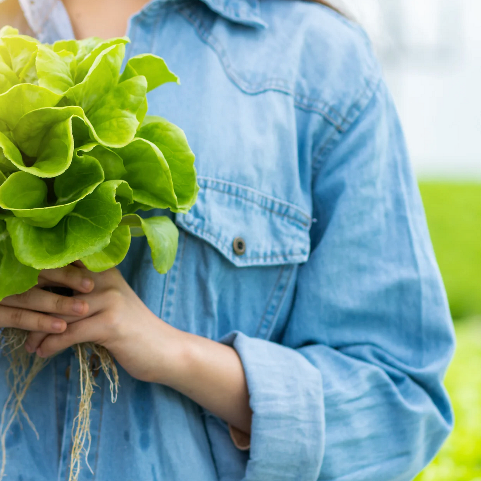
**Question:** Is the shirt breast pocket or the green leafy vegetable the nearer one?
**Answer:** the green leafy vegetable

**Question:** Checking: how far is the surface at [359, 238] from my camera right now? (in cm)
**Answer:** around 81.7 cm

**Question:** Where along the depth axis is the surface at [269, 306], counting from the camera? (in cm)
**Answer:** around 83.5 cm

**Question:** Range to the surface at [172, 33]? (in cm)
**Answer:** around 83.9 cm

**Question:** Find the distance between the surface at [201, 240] and the camera. (in cm)
**Answer:** around 80.1 cm

